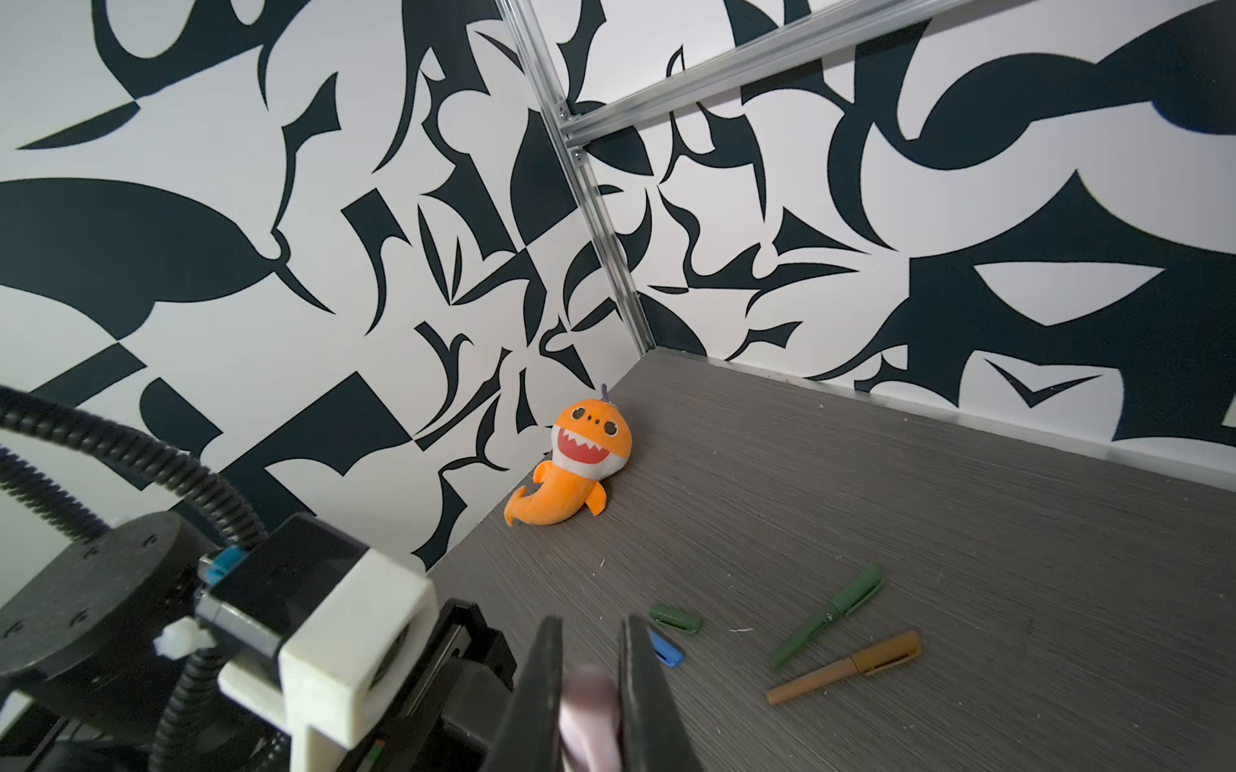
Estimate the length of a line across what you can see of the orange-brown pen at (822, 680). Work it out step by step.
True size ≈ 13.7 cm
Edge pixels: (768, 702), (920, 641)
Apparent size = √((920 - 768)² + (702 - 641)²) = 164 px
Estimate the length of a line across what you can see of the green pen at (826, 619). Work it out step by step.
True size ≈ 13.6 cm
Edge pixels: (772, 668), (881, 571)
Apparent size = √((881 - 772)² + (668 - 571)²) = 146 px
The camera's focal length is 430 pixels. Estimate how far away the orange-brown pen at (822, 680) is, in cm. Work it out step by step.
Depth = focal length × true size / apparent size = 430 × 13.7 / 164 = 35.9 cm
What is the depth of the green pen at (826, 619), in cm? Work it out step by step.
Depth = focal length × true size / apparent size = 430 × 13.6 / 146 = 40.1 cm
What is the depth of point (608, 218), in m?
0.803
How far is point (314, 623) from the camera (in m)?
0.103
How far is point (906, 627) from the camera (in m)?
0.385
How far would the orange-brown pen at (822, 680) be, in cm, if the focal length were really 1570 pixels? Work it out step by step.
Depth = focal length × true size / apparent size = 1570 × 13.7 / 164 = 131.2 cm
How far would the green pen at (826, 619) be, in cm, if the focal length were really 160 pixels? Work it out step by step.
Depth = focal length × true size / apparent size = 160 × 13.6 / 146 = 14.9 cm
